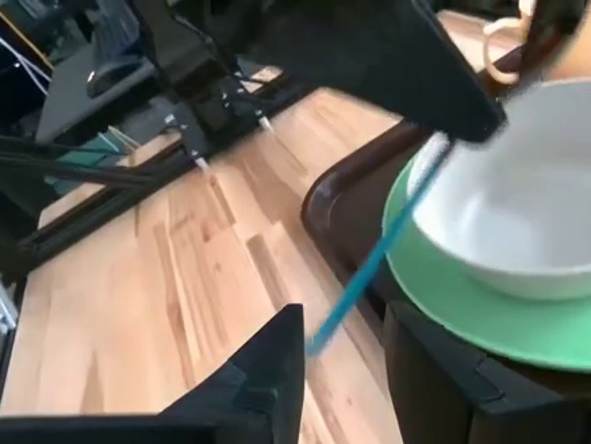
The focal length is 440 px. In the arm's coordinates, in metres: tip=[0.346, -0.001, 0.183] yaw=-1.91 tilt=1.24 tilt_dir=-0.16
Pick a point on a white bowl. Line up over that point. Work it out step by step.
White bowl: at (557, 203)
Going straight down, the gripper lands: below the image
Offset right in the image ~ 0.112 m
Offset up in the image ~ 0.190 m
Image right, in the arm's axes = (cos(yaw), sin(yaw)) = (cos(-1.91), sin(-1.91)) = (-0.333, -0.943)
Image up, in the arm's axes = (-sin(yaw), cos(yaw)) = (0.943, -0.333)
Move = offset right * image right + offset up * image up = 0.112 * (-0.333, -0.943) + 0.190 * (0.943, -0.333) = (0.142, -0.169) m
Goal = tip + move = (0.346, -0.001) + (0.142, -0.169) = (0.488, -0.170) m
Distance to move = sqrt(0.142**2 + (-0.169)**2) = 0.221 m
Lined up already (within 0.02 m)? 0.221 >= 0.02, so no
